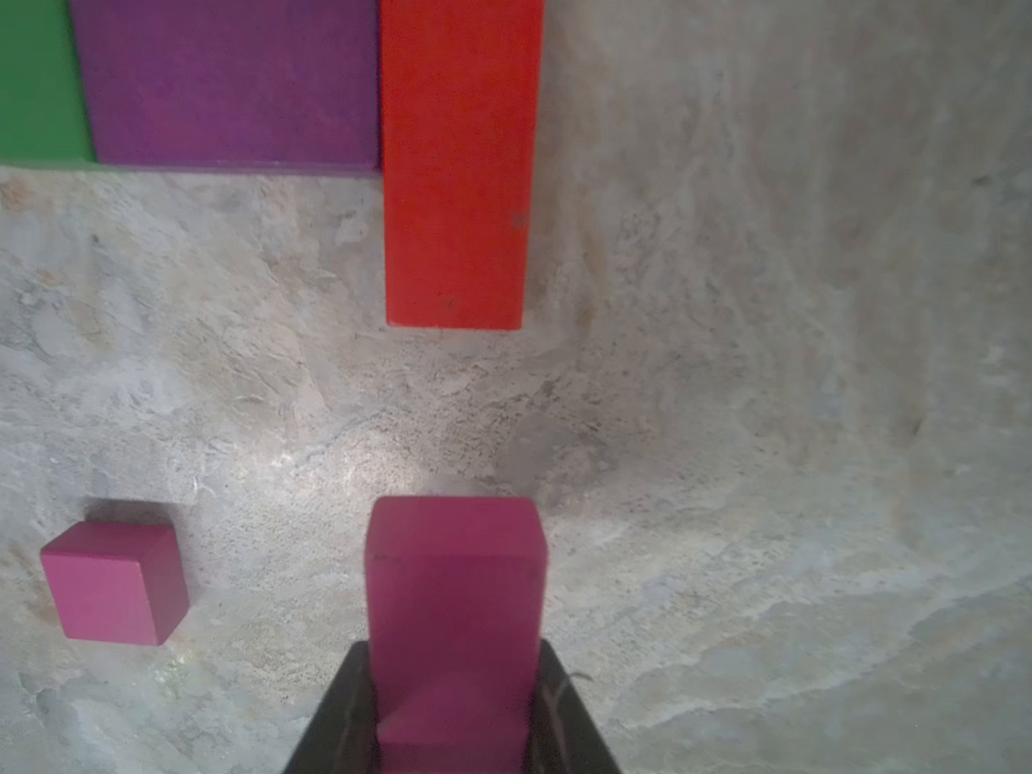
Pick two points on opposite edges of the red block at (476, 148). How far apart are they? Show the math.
Physical span ≈ 2.9 cm
Opposite edges: (383, 146), (532, 150)
Span in pixels = √((532 - 383)² + (150 - 146)²) = 149 px
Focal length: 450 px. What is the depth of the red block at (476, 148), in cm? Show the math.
Distance from the camera = focal length · physical span / span in pixels = 450 · 2.9 / 149 = 8.8 cm
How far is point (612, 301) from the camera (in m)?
0.109
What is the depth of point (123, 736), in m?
0.171
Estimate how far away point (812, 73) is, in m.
0.093
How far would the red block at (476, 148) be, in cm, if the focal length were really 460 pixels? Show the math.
Distance from the camera = focal length · physical span / span in pixels = 460 · 2.9 / 149 = 9.0 cm
